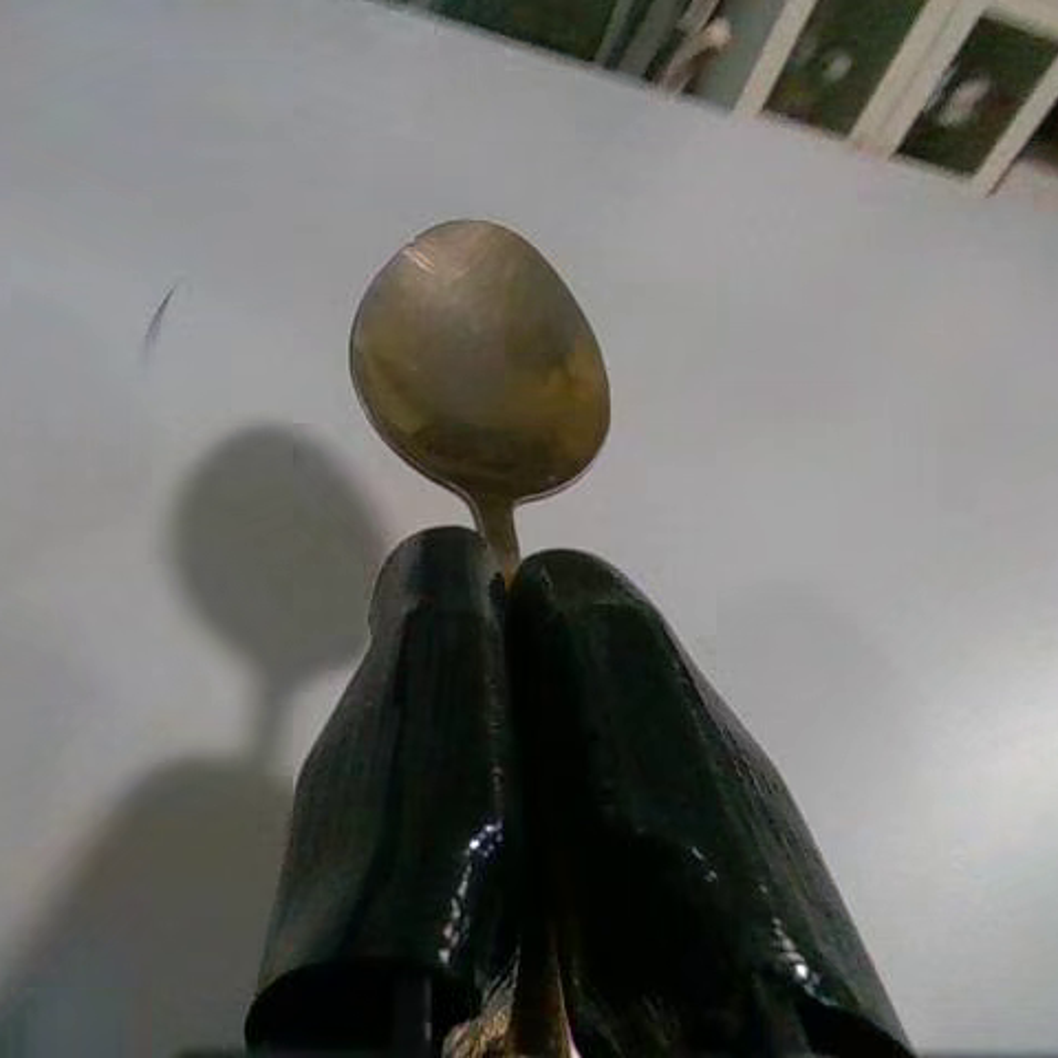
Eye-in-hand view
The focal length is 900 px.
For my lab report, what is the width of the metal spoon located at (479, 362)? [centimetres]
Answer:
In reality, the metal spoon located at (479, 362) is 4.3 centimetres wide.
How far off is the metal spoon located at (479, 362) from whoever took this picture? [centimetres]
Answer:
The estimated depth of the metal spoon located at (479, 362) from the camera is 13.1 centimetres.
